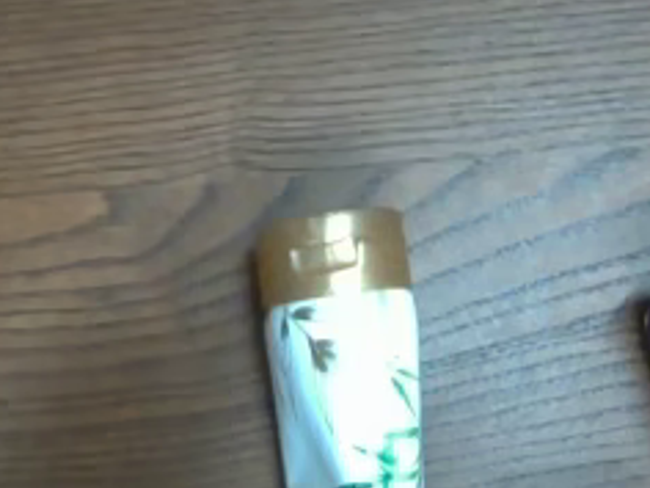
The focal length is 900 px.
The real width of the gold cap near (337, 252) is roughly 2.4cm.
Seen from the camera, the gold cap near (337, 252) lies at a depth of 26.7cm.
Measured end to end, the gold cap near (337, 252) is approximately 4.6cm.
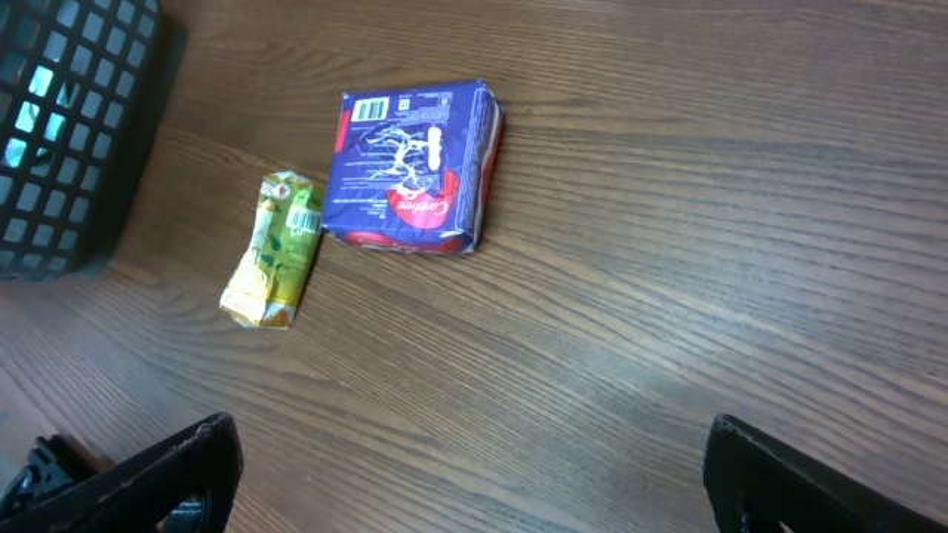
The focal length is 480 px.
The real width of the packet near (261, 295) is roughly 5.0cm.
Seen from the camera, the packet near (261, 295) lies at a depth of 40.3cm.
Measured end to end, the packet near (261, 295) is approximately 13.5cm.
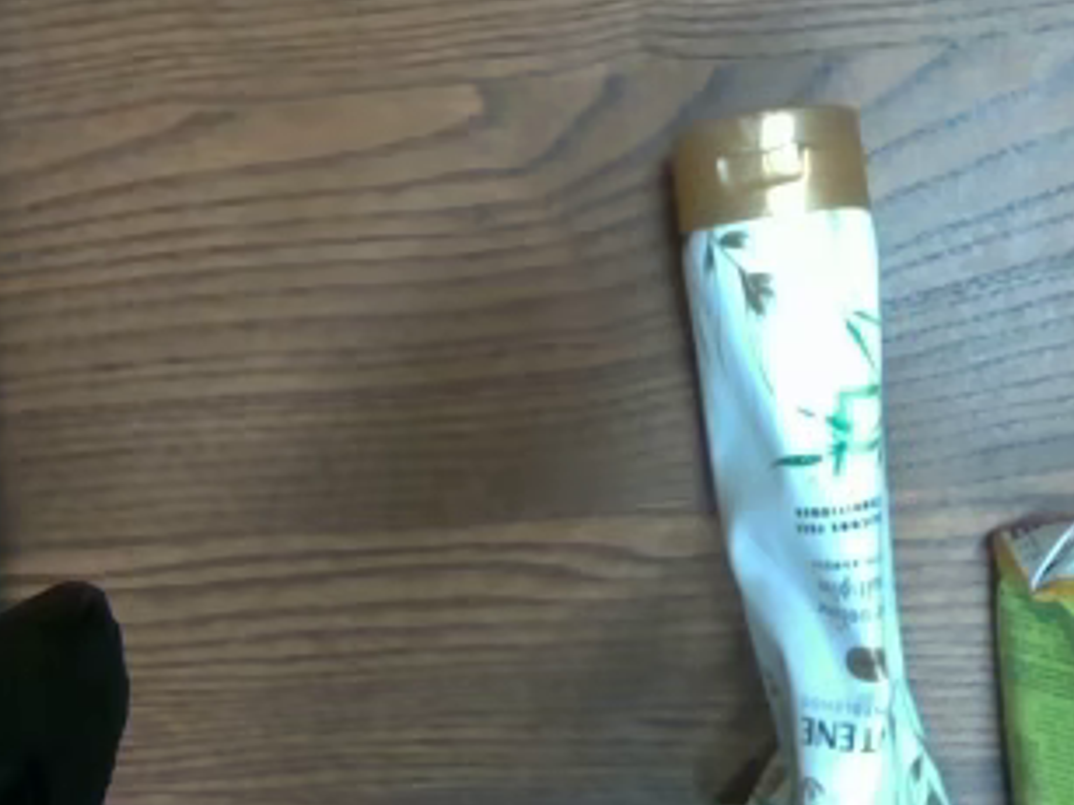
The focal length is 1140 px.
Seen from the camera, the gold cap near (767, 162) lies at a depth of 26.8cm.
